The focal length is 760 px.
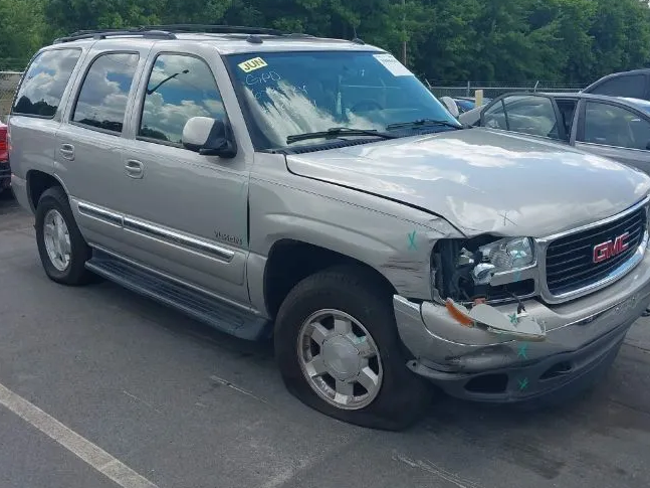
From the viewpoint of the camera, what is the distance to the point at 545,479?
3.44m

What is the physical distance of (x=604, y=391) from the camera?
14.2 feet

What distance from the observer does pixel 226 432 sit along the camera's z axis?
391 centimetres

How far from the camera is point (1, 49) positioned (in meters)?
29.0

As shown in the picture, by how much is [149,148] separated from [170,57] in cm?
61

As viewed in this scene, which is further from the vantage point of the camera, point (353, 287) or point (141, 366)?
point (141, 366)

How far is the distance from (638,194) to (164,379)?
2916 millimetres

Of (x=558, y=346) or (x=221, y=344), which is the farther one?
(x=221, y=344)

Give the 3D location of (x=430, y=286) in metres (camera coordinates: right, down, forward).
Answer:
(0.47, 0.19, 3.35)

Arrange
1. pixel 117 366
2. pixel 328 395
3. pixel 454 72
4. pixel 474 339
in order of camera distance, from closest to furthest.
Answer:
pixel 474 339, pixel 328 395, pixel 117 366, pixel 454 72

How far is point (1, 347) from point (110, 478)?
200 centimetres

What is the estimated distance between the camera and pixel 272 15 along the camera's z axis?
111 feet

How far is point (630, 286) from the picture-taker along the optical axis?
3.87m

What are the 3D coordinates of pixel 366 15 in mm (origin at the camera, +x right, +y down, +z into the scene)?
(1991, -11022, 36175)

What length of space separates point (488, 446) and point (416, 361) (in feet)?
2.03

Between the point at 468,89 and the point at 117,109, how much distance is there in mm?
19710

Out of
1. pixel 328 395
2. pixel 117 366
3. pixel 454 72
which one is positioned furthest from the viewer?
pixel 454 72

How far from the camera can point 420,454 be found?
367 centimetres

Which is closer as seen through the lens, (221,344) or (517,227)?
(517,227)

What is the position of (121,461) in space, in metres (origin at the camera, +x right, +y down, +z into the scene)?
(-0.97, 1.03, 3.64)

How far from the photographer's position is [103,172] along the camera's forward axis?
5.35 meters

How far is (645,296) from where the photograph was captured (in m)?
3.99

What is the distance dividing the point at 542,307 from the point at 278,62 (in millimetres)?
2256
